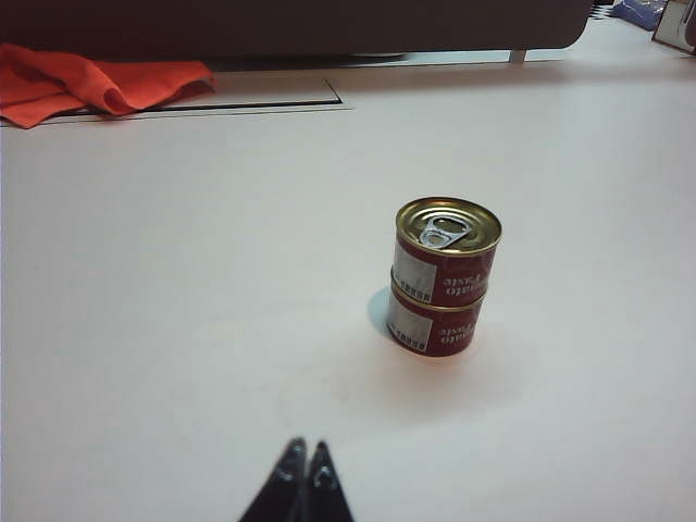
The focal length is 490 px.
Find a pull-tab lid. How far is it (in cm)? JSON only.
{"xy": [446, 225], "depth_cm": 25.4}
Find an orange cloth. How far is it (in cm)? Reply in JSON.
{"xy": [45, 84], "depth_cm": 55.6}
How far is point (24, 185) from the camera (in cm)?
40.6
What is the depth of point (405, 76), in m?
0.688
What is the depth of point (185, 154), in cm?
46.5
